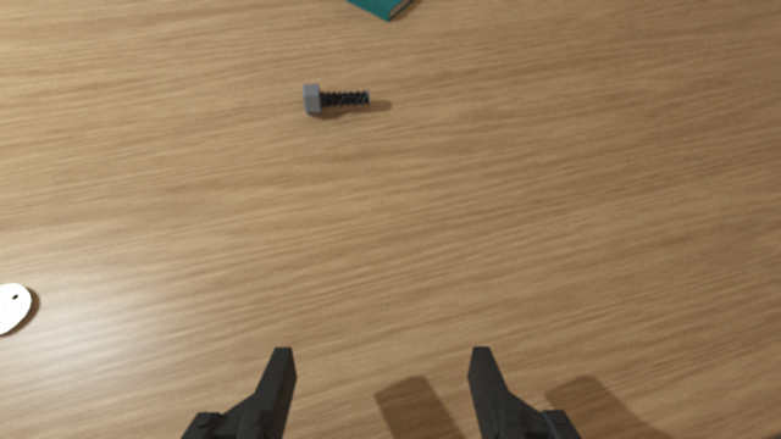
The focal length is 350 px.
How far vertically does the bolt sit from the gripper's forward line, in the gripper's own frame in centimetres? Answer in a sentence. In the end effector's frame, the bolt's up/down displacement from the approach line is 7.1 cm up.
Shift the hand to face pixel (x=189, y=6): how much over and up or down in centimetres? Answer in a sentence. The end effector points straight at pixel (x=189, y=6) after shifting 16.4 cm to the left and 12.9 cm up.
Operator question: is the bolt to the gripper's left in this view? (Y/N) Y
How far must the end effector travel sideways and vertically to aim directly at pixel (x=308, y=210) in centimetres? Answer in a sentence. In the plane at right angles to the fingers, the tool must move to align with pixel (x=308, y=210) by 4.7 cm to the left and 1.7 cm up.
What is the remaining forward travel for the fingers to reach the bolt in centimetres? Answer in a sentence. For the fingertips to be even with the bolt, the arm must advance 16.0 cm.
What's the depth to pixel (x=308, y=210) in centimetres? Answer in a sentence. The estimated depth of pixel (x=308, y=210) from the camera is 21.7 cm.
